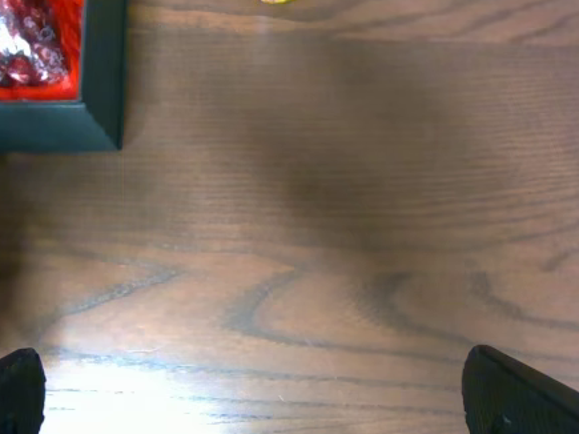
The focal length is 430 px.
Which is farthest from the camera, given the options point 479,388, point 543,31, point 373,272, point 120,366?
point 543,31

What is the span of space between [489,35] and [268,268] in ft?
0.84

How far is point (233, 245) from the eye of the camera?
0.981ft

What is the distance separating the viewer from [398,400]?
29.5cm

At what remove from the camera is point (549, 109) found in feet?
1.15

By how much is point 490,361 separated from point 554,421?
0.064ft

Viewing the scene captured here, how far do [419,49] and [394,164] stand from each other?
0.10m

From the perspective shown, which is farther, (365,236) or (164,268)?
(365,236)

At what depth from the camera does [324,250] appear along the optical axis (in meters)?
0.31

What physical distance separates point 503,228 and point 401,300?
94 millimetres

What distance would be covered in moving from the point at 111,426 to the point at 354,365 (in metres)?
0.17

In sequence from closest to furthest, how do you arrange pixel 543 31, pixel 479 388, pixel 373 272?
pixel 479 388 → pixel 373 272 → pixel 543 31

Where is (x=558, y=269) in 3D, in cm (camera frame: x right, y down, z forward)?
(19.2, 3.8, 32.8)

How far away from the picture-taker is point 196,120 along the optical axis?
31.2cm

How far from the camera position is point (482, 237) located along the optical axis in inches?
12.79

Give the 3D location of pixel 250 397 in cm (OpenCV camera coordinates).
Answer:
(-2.6, 11.9, 28.2)

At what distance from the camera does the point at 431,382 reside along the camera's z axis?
0.987 feet

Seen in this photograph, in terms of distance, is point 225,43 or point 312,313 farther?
point 225,43

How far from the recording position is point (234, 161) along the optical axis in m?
0.31

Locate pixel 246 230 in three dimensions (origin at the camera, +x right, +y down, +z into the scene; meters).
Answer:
(-0.031, 0.010, 0.302)

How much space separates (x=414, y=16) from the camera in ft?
1.16

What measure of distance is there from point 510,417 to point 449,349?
244 millimetres
